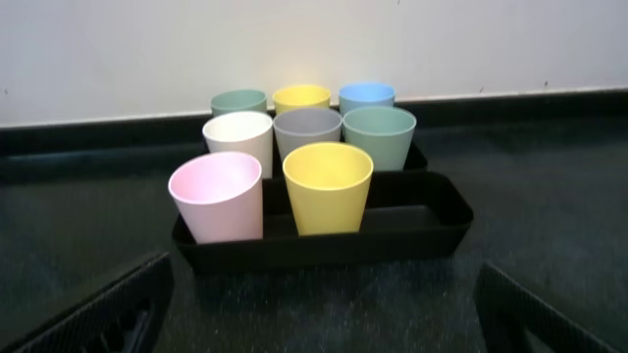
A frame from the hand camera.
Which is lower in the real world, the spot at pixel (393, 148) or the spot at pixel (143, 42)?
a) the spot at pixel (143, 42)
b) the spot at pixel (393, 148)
b
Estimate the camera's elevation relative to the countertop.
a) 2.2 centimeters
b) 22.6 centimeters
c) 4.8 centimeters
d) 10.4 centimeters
b
